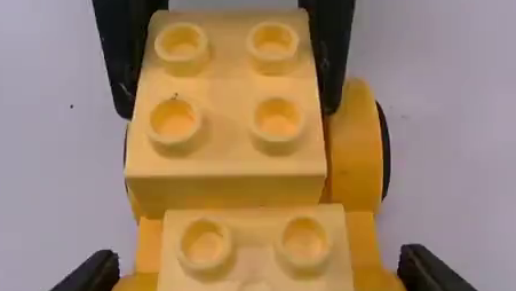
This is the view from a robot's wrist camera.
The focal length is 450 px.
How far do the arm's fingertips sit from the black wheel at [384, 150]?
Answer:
approximately 1.5 in
